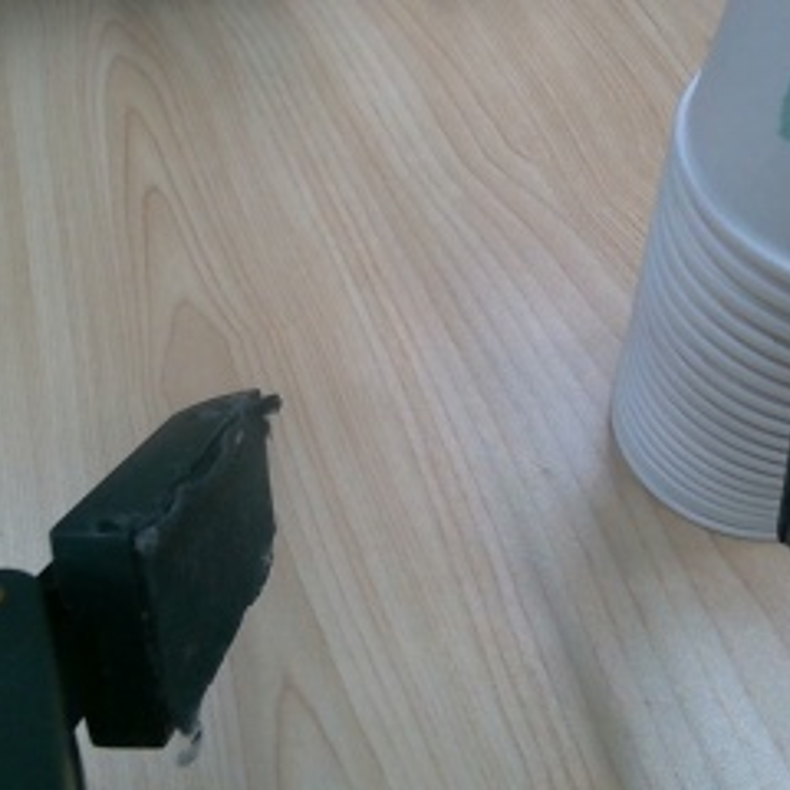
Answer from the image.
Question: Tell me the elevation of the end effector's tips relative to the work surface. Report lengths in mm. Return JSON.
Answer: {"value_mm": 79}

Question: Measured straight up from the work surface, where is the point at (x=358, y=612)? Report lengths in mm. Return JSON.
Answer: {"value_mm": 0}

